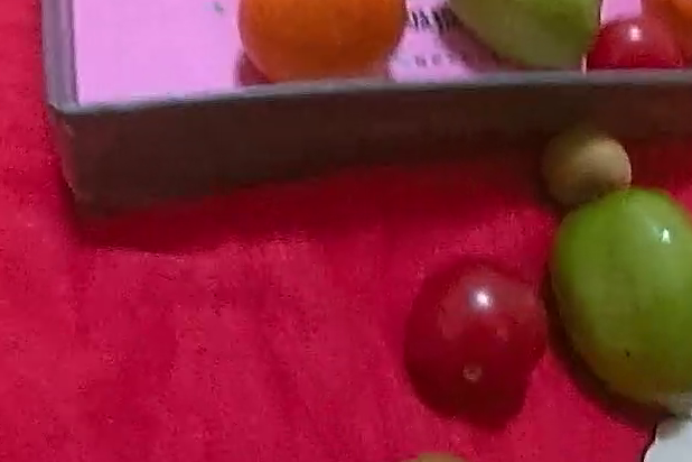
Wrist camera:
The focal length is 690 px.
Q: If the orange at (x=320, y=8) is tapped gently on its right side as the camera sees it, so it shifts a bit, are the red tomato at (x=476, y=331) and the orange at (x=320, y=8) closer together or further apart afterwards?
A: further apart
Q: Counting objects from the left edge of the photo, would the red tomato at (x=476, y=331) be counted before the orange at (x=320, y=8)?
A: no
